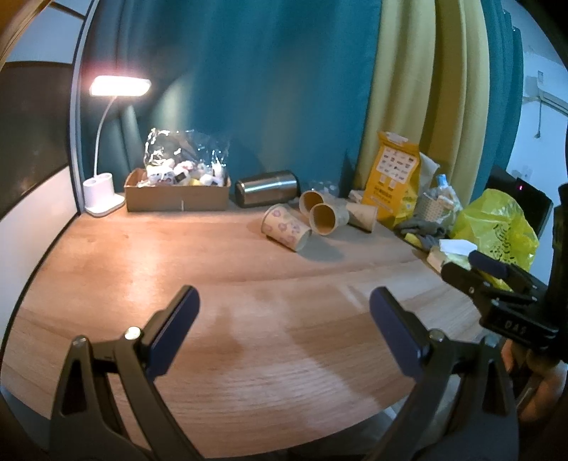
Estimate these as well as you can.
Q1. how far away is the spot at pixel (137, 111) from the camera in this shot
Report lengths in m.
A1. 0.382 meters

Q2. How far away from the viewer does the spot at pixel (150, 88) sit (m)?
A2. 0.365 meters

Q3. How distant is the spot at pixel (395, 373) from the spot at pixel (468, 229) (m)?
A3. 0.427 meters

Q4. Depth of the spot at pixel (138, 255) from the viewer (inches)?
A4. 12.5 inches

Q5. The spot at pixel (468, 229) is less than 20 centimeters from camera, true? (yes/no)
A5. No

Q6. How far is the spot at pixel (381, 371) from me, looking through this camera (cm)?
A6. 21.5 centimeters

